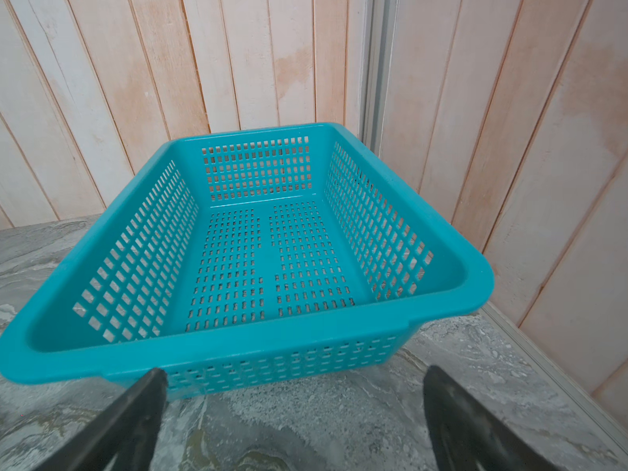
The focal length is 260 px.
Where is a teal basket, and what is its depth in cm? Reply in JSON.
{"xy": [265, 263], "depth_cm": 31.4}
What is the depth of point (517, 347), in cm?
22.1
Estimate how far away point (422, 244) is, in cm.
18.8
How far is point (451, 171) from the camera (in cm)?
34.3
